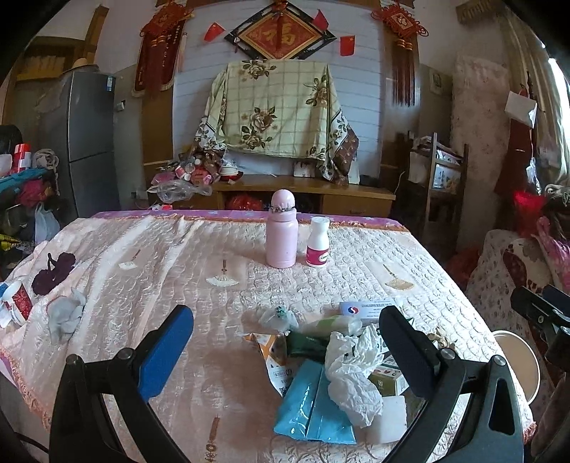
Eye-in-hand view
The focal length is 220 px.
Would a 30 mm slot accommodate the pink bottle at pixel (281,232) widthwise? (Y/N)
N.

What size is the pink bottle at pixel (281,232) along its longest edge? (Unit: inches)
In real life, the pink bottle at pixel (281,232) is about 6.7 in long.

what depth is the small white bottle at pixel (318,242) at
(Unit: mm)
The depth of the small white bottle at pixel (318,242) is 465 mm.

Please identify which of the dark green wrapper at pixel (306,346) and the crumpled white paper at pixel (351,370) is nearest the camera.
Between the dark green wrapper at pixel (306,346) and the crumpled white paper at pixel (351,370), the one closer to the camera is the crumpled white paper.

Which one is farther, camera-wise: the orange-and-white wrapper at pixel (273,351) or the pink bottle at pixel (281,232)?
Comparing how far the orange-and-white wrapper at pixel (273,351) and the pink bottle at pixel (281,232) are from the camera, the farther is the pink bottle.

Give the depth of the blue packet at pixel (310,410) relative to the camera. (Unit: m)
The blue packet at pixel (310,410) sits 0.177 m from the camera.

